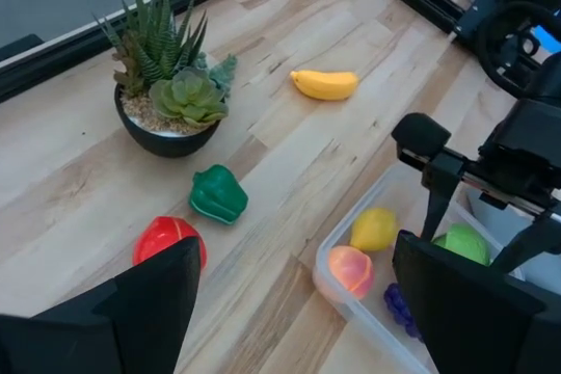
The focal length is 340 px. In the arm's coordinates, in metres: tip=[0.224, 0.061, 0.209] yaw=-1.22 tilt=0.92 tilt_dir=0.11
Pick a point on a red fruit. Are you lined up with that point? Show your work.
Red fruit: pixel (169, 229)
Going straight down, the gripper lands at: (199, 335)
Offset right in the picture ≈ -0.040 m
Offset up in the picture ≈ 0.075 m
Picture right, in the arm's axes = (cos(yaw), sin(yaw)) = (cos(-1.22), sin(-1.22)) = (0.344, -0.939)
Picture up, in the arm's axes = (-sin(yaw), cos(yaw)) = (0.939, 0.344)
Move = offset right × picture right + offset up × picture up = -0.040 × (0.344, -0.939) + 0.075 × (0.939, 0.344) = (0.057, 0.063) m
Target = tip + move = (0.224, 0.061) + (0.057, 0.063) = (0.281, 0.124) m
Length of the move = √(0.057² + 0.063²) = 0.085 m
Lined up (within 0.02 m)? 0.085 ≥ 0.02, so no
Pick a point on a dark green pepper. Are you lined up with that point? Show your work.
Dark green pepper: pixel (217, 197)
Going straight down, the gripper lands at: (199, 335)
Offset right in the picture ≈ -0.001 m
Offset up in the picture ≈ 0.113 m
Picture right, in the arm's axes = (cos(yaw), sin(yaw)) = (cos(-1.22), sin(-1.22)) = (0.344, -0.939)
Picture up, in the arm's axes = (-sin(yaw), cos(yaw)) = (0.939, 0.344)
Move = offset right × picture right + offset up × picture up = -0.001 × (0.344, -0.939) + 0.113 × (0.939, 0.344) = (0.106, 0.040) m
Target = tip + move = (0.224, 0.061) + (0.106, 0.040) = (0.330, 0.101) m
Length of the move = √(0.106² + 0.040²) = 0.113 m
Lined up (within 0.02 m)? 0.113 ≥ 0.02, so no
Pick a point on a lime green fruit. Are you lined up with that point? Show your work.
Lime green fruit: pixel (460, 240)
Going straight down, the gripper lands at: (199, 335)
Offset right in the picture ≈ 0.194 m
Offset up in the picture ≈ 0.068 m
Picture right, in the arm's axes = (cos(yaw), sin(yaw)) = (cos(-1.22), sin(-1.22)) = (0.344, -0.939)
Picture up, in the arm's axes = (-sin(yaw), cos(yaw)) = (0.939, 0.344)
Move = offset right × picture right + offset up × picture up = 0.194 × (0.344, -0.939) + 0.068 × (0.939, 0.344) = (0.131, -0.159) m
Target = tip + move = (0.224, 0.061) + (0.131, -0.159) = (0.355, -0.098) m
Length of the move = √(0.131² + (-0.159)²) = 0.206 m
Lined up (within 0.02 m)? 0.206 ≥ 0.02, so no
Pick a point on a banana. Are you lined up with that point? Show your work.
Banana: pixel (326, 86)
Going straight down, the gripper lands at: (199, 335)
Offset right in the picture ≈ 0.128 m
Offset up in the picture ≈ 0.299 m
Picture right, in the arm's axes = (cos(yaw), sin(yaw)) = (cos(-1.22), sin(-1.22)) = (0.344, -0.939)
Picture up, in the arm's axes = (-sin(yaw), cos(yaw)) = (0.939, 0.344)
Move = offset right × picture right + offset up × picture up = 0.128 × (0.344, -0.939) + 0.299 × (0.939, 0.344) = (0.325, -0.017) m
Target = tip + move = (0.224, 0.061) + (0.325, -0.017) = (0.549, 0.044) m
Length of the move = √(0.325² + (-0.017)²) = 0.325 m
Lined up (within 0.02 m)? 0.325 ≥ 0.02, so no
